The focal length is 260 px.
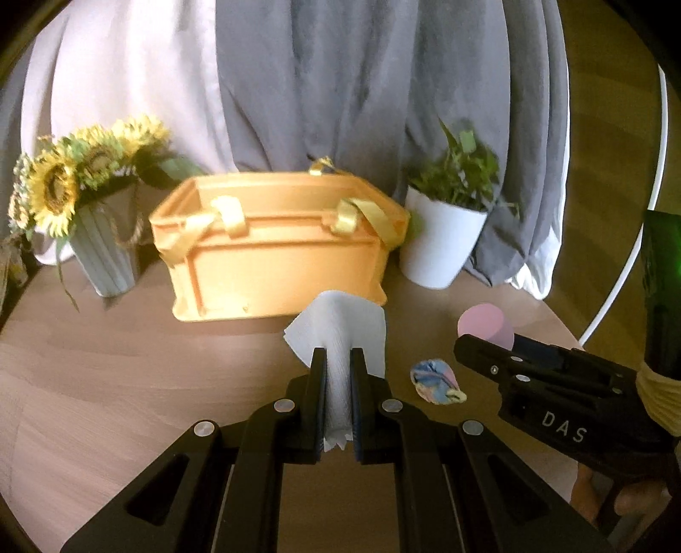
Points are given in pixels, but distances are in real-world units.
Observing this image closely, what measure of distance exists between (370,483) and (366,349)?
0.14 meters

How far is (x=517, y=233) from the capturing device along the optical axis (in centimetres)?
40.5

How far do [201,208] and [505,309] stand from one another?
559 millimetres

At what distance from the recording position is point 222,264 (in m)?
0.27

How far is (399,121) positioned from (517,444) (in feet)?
1.61

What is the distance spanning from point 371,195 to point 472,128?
241mm

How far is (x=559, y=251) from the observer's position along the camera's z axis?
1.337 feet

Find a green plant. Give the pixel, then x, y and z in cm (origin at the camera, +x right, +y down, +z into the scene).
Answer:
(442, 238), at (15.8, -7.5, 36.5)

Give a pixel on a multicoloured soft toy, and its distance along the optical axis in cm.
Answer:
(436, 383), 23.5 cm

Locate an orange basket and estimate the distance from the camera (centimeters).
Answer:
(277, 251), 27.6 centimeters

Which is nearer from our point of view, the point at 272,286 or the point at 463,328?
the point at 463,328

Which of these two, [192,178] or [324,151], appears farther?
[324,151]

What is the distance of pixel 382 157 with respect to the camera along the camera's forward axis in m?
0.40

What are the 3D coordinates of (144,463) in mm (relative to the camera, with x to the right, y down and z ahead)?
(-174, 159, 147)

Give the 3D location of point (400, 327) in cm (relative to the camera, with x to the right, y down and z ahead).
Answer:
(8.5, 5.3, 34.4)

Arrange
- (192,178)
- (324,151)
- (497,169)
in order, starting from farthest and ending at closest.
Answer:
(324,151) → (192,178) → (497,169)

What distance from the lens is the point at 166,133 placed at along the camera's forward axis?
27.8 cm

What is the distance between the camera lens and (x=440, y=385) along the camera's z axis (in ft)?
0.76

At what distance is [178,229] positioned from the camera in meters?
0.22

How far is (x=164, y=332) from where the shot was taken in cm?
27.6
